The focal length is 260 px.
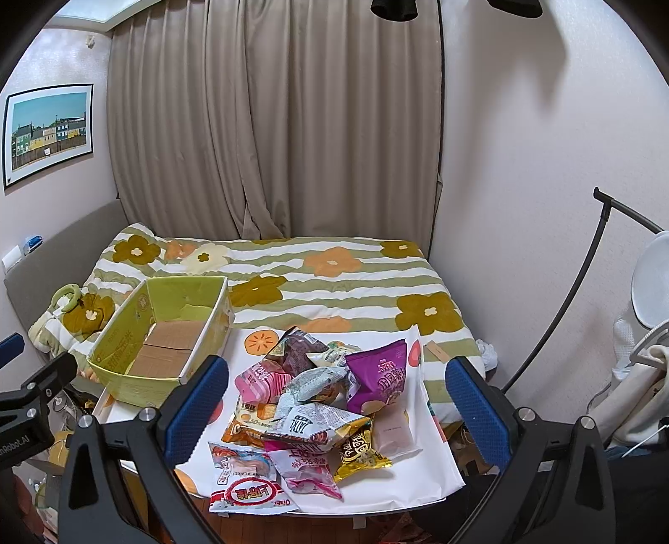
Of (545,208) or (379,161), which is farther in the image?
(379,161)

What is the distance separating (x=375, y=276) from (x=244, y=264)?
21.88 inches

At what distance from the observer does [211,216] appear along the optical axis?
133.3cm

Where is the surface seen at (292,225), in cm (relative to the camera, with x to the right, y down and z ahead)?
(-23.3, -25.7, 141.1)

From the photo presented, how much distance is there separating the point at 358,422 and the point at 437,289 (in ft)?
2.335

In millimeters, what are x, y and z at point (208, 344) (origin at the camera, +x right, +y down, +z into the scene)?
(-207, 117, 377)

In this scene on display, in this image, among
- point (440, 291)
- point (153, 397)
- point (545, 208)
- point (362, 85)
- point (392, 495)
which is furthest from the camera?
point (362, 85)

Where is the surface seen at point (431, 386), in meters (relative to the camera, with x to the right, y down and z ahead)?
(0.243, 0.280, 0.563)

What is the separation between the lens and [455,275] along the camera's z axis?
1.073 m

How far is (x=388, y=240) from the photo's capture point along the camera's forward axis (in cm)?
126.1

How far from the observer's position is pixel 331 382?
0.956 feet

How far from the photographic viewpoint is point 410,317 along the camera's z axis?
774 mm

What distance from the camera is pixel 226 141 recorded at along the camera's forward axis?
1.118m

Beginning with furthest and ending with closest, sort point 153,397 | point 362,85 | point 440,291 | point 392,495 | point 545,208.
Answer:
point 362,85 → point 440,291 → point 545,208 → point 153,397 → point 392,495

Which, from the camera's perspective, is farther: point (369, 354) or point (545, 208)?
point (545, 208)

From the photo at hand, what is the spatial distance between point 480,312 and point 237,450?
89.9 cm

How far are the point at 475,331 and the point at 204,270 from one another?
1141mm

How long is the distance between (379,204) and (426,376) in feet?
3.251

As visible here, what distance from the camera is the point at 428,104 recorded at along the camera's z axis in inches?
39.42

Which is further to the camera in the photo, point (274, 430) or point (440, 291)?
point (440, 291)

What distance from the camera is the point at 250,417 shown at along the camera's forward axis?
0.303 metres

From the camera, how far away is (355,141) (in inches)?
47.37

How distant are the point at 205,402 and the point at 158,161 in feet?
5.267
